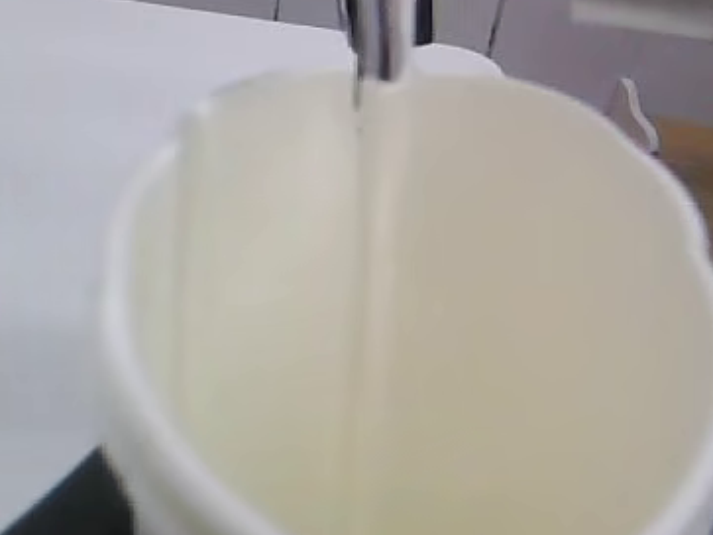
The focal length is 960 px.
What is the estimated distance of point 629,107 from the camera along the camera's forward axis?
2.019 metres

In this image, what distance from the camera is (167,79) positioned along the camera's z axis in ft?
1.494

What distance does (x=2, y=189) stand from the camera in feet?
1.189

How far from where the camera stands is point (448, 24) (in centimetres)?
181.7

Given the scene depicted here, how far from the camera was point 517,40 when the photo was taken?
187.9 cm

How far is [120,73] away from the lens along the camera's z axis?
453 mm

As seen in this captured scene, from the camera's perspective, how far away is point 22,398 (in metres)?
0.281

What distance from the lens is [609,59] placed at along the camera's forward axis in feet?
6.630

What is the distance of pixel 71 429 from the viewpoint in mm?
273
